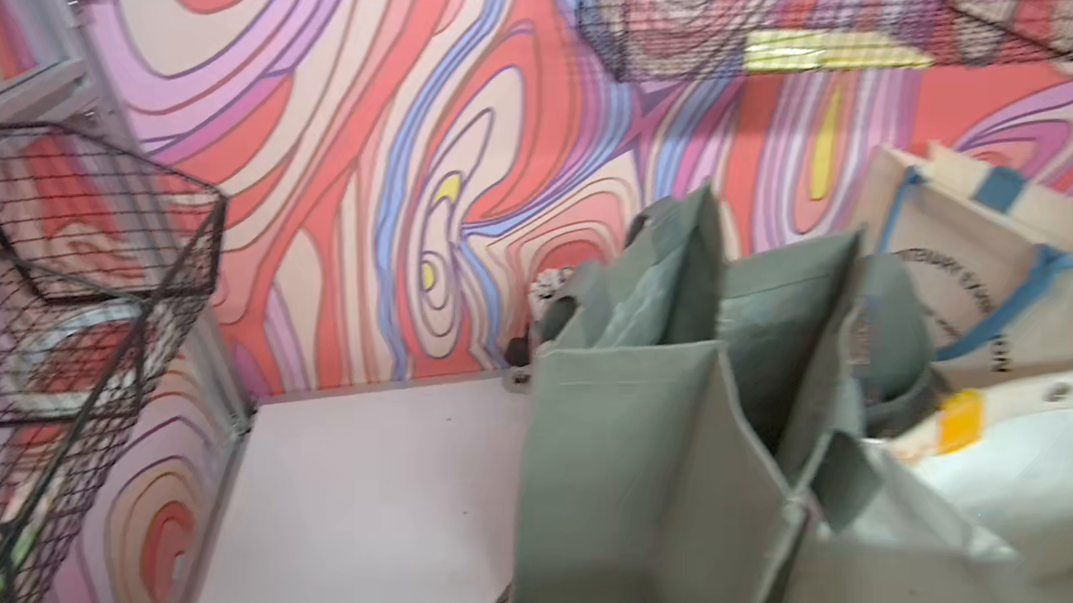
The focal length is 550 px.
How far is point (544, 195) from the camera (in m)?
0.636
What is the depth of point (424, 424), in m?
0.664
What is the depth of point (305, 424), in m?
0.674
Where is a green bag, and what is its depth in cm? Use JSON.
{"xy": [719, 376], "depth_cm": 29.2}
